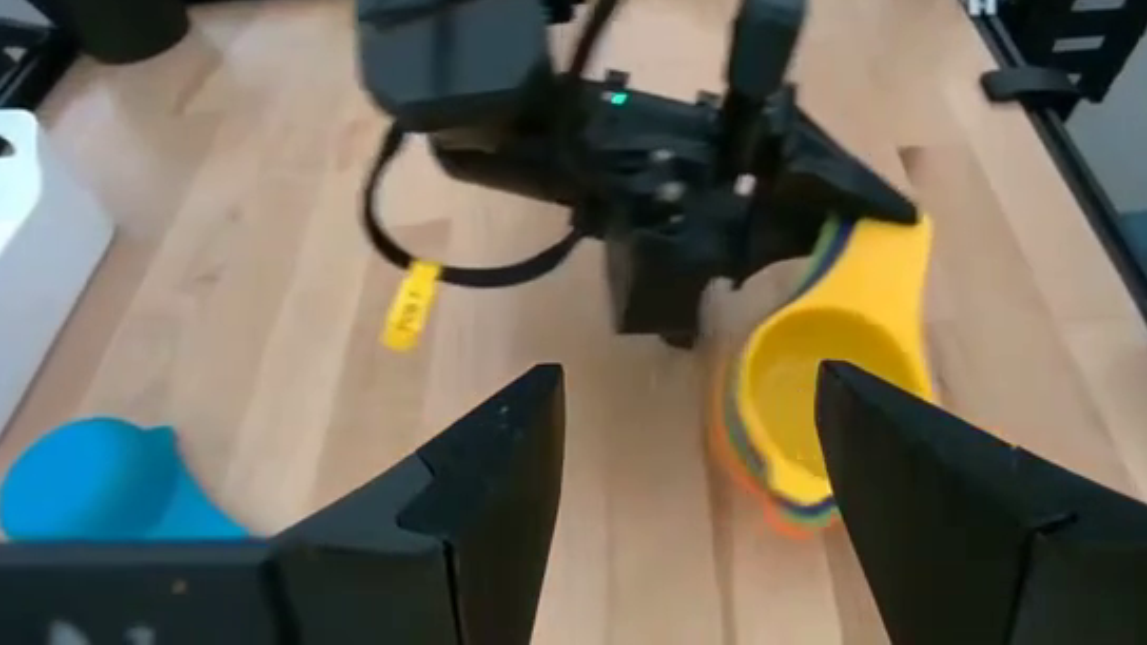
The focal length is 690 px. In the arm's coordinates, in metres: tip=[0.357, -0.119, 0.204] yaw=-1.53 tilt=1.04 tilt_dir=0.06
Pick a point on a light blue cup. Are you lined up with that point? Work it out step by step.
Light blue cup: at (95, 487)
Where the gripper would land if lowered vertically: below the image
Gap right in the image ≈ -0.252 m
Gap up in the image ≈ 0.059 m
Image right, in the arm's axes = (cos(yaw), sin(yaw)) = (cos(-1.53), sin(-1.53)) = (0.041, -0.999)
Image up, in the arm's axes = (-sin(yaw), cos(yaw)) = (0.999, 0.041)
Move = gap right × image right + gap up × image up = -0.252 × (0.041, -0.999) + 0.059 × (0.999, 0.041) = (0.049, 0.254) m
Target = tip + move = (0.357, -0.119) + (0.049, 0.254) = (0.406, 0.135) m
Distance to move = √(0.049² + 0.254²) = 0.259 m
Lined up (within 0.02 m)? 0.259 ≥ 0.02, so no
